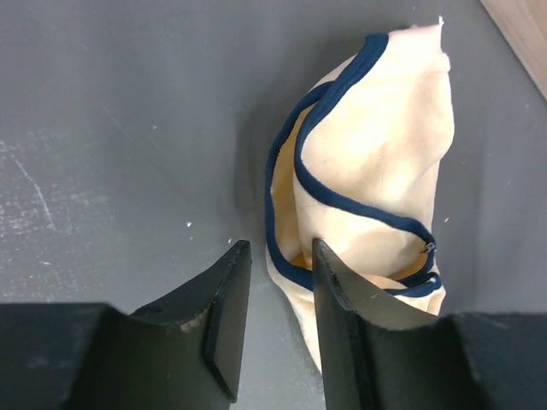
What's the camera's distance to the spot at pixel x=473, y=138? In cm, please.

18.8 cm.

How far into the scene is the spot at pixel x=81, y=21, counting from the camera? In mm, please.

122 mm.

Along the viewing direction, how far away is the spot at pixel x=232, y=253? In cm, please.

12.6 cm.

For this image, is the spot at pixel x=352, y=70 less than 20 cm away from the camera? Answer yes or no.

Yes.

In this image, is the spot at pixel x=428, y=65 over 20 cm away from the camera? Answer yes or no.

No.

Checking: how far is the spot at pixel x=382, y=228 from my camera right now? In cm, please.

15.5 cm.

